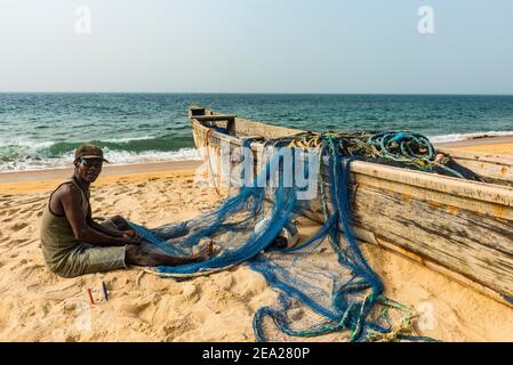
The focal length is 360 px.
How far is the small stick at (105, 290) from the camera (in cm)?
305.7
